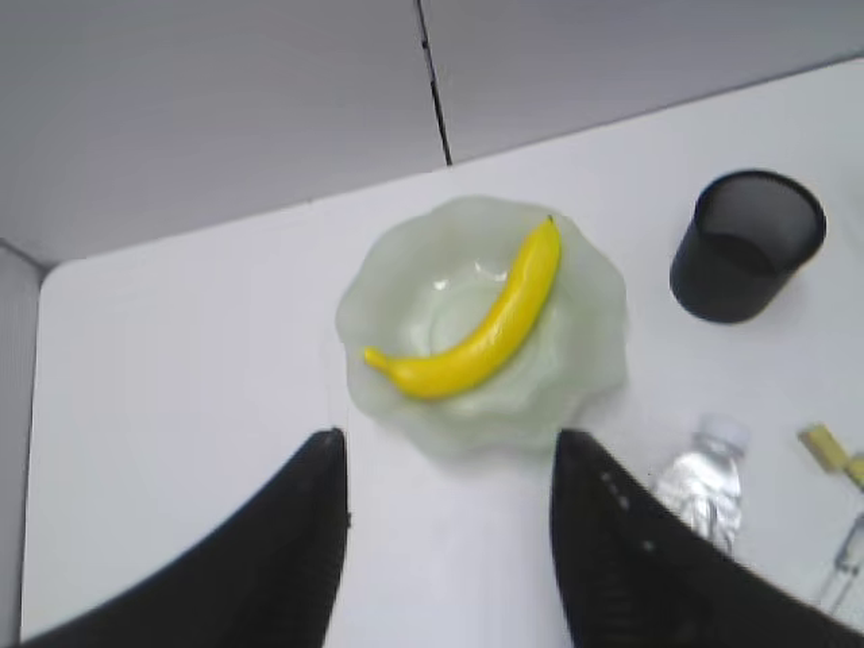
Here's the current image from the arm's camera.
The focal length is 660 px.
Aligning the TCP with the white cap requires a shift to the right.
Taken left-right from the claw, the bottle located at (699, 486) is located 183 mm to the right.
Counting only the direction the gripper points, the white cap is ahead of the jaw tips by 319 mm.
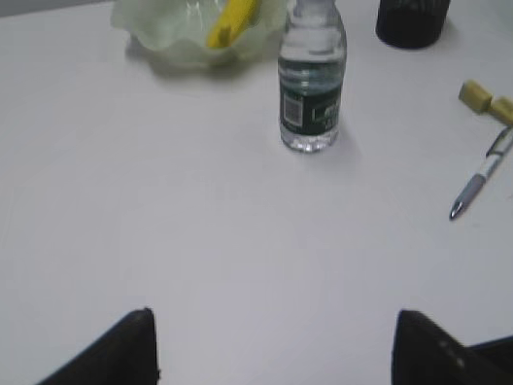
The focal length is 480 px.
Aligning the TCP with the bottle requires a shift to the right.
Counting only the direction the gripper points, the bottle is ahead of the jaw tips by 308 mm.
